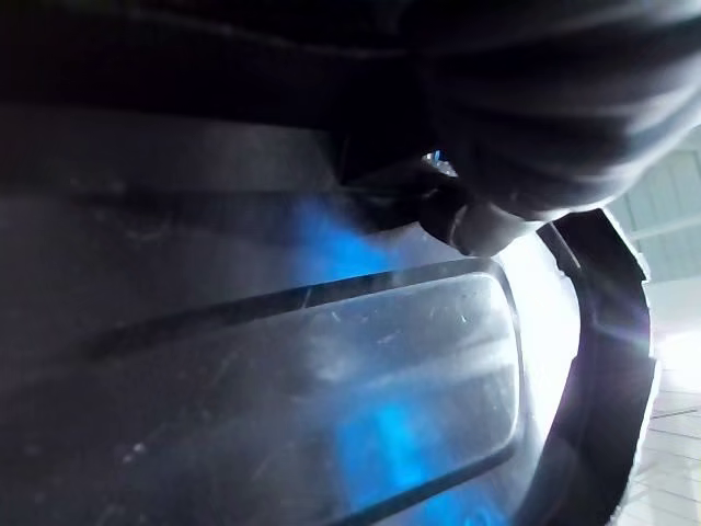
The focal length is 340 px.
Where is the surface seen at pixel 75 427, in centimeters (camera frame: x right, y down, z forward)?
(-6.3, 3.2, 7.6)

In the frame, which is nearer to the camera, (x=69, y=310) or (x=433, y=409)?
(x=69, y=310)

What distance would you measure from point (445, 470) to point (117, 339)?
0.100 meters

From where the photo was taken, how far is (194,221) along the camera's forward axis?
0.299ft

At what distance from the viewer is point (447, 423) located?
0.111 m

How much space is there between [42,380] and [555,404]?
15.6cm

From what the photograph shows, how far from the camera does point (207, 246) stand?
0.092 metres

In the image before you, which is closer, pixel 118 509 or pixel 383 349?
pixel 118 509

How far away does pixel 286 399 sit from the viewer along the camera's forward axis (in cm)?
9.3

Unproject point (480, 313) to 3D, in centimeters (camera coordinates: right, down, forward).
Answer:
(4.3, 1.1, 12.2)

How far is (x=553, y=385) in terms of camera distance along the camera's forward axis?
0.429 feet

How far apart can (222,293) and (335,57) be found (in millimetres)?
65

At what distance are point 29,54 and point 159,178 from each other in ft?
0.108

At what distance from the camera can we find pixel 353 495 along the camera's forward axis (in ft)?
0.319

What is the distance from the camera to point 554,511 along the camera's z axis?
0.116 metres

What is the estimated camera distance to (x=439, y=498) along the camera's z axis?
0.348ft

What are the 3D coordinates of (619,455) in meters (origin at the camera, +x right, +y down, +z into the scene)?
(0.086, 0.057, 0.114)

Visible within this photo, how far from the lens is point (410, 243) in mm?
114

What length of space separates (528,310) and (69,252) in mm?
143

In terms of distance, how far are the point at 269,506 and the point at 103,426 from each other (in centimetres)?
4.5

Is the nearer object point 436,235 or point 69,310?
point 69,310
